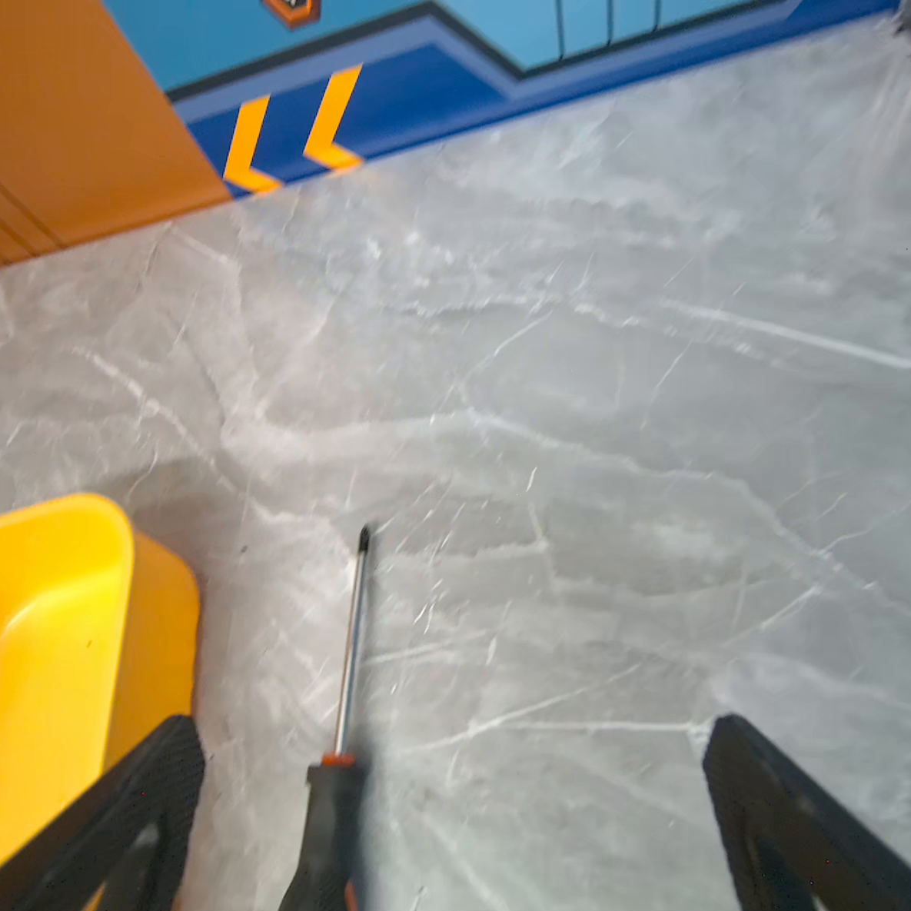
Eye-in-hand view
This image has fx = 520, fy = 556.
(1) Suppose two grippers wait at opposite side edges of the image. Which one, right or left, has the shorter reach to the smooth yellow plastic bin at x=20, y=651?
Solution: Left.
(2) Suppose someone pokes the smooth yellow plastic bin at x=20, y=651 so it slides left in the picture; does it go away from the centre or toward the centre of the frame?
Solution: Away from the centre.
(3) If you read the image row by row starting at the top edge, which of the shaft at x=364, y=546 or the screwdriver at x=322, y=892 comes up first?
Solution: The shaft.
